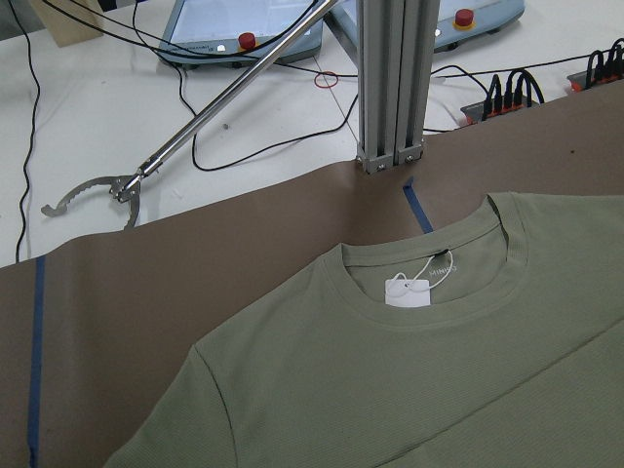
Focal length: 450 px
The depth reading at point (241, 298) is 43.5 centimeters.
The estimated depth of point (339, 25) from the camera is 81.7 centimeters.
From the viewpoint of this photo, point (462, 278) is 42.2 centimeters away.
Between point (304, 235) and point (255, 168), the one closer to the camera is point (304, 235).
